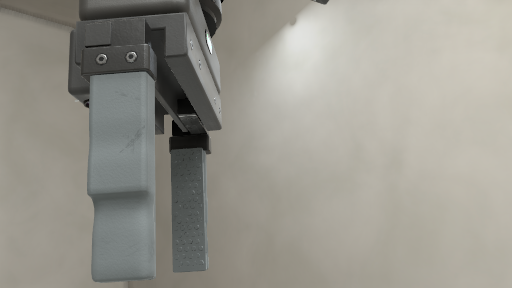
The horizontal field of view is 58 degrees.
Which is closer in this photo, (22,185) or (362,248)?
(362,248)

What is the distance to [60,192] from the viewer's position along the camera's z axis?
2.46m

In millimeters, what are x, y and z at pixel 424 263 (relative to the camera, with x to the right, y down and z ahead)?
(481, 341, 1318)

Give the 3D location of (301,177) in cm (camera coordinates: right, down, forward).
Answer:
(16.9, 12.4, 171.0)

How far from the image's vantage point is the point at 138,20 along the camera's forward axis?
0.572 ft

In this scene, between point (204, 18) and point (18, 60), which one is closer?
point (204, 18)

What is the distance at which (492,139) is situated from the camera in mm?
1219

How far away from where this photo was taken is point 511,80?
1.20 m

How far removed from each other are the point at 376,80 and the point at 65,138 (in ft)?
5.84

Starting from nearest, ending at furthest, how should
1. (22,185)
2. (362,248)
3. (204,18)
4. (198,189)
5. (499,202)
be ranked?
(204,18)
(198,189)
(499,202)
(362,248)
(22,185)

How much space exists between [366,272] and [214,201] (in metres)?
0.84

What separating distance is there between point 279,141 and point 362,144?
0.39 meters

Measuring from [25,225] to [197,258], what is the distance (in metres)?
2.35

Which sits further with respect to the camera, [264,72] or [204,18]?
[264,72]

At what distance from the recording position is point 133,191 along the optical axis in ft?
0.52

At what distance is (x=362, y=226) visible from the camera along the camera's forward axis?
148.8 centimetres

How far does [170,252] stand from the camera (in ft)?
7.57

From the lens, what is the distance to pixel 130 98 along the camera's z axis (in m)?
0.17

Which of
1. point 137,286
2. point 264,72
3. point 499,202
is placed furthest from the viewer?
point 137,286

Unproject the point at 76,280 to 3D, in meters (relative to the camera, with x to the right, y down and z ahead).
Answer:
(-0.939, 0.714, 2.414)

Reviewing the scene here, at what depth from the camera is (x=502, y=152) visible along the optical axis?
1.20m

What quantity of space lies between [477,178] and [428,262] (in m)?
0.28

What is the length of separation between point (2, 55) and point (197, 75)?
259.8 centimetres
